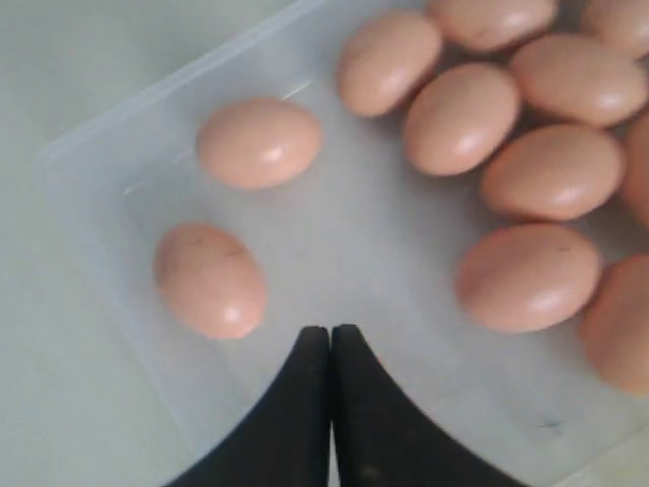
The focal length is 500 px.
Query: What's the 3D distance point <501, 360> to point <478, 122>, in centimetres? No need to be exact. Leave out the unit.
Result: 11
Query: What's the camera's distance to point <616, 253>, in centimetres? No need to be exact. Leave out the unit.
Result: 24
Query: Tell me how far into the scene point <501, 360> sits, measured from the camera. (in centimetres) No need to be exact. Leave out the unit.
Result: 24
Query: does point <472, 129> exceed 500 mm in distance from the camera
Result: No
